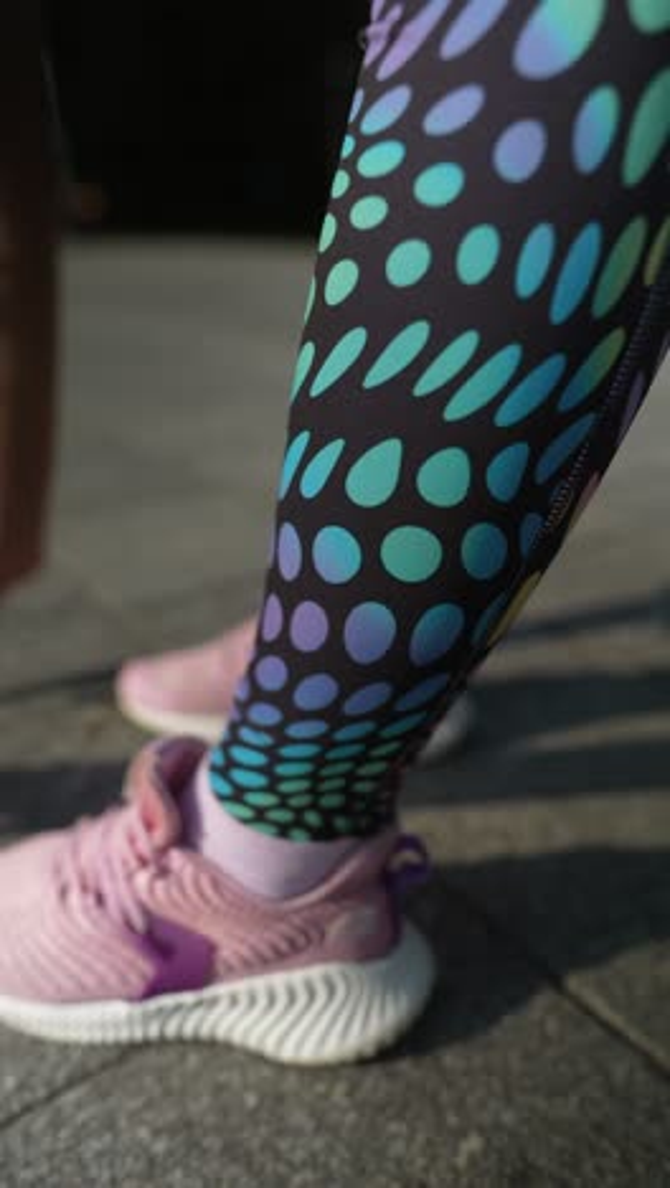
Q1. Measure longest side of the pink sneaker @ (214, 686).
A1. around 23.8 cm

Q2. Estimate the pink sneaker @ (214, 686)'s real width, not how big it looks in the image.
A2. Best guess: 8.3 cm.

